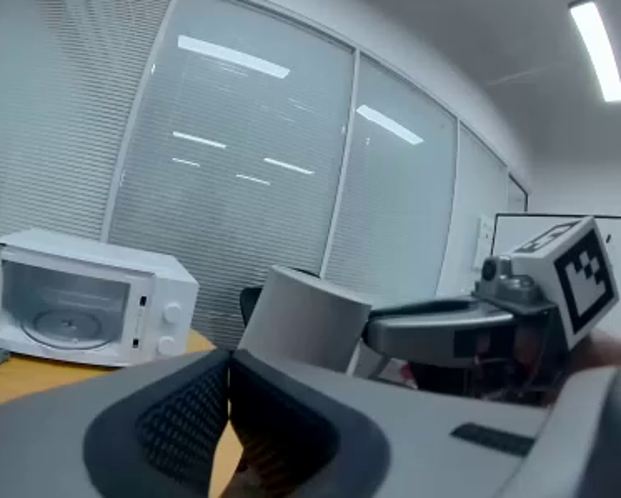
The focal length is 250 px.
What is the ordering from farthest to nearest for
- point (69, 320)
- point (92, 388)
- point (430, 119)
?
1. point (430, 119)
2. point (69, 320)
3. point (92, 388)

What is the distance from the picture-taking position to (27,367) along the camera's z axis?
0.894ft

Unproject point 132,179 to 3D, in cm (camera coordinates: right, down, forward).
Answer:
(-73.4, -29.9, 84.9)

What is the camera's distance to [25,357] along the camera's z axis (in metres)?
0.289

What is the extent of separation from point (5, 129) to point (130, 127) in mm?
625

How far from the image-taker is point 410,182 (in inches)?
65.89

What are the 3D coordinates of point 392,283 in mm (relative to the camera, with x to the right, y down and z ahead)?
(523, 222, 1671)

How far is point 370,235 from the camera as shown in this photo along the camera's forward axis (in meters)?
1.525

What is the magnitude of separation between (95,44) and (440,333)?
59.50 inches

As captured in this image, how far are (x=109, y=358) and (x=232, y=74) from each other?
1.271m

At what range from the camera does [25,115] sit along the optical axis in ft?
1.757

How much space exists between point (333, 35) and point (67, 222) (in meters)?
1.772

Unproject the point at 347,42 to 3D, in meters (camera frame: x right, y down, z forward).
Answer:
(0.310, -1.241, 1.324)

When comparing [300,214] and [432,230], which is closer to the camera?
[300,214]

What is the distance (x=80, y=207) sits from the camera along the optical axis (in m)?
0.745

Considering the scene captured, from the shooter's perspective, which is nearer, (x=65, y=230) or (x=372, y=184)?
(x=65, y=230)

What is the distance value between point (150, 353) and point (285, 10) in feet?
5.688

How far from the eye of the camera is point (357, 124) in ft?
4.622

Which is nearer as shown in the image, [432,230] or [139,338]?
[139,338]

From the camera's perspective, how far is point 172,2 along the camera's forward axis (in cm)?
79.6

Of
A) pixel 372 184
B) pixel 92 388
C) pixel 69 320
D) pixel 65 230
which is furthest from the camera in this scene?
pixel 372 184

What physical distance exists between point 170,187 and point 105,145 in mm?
352

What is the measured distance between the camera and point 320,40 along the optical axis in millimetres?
1254
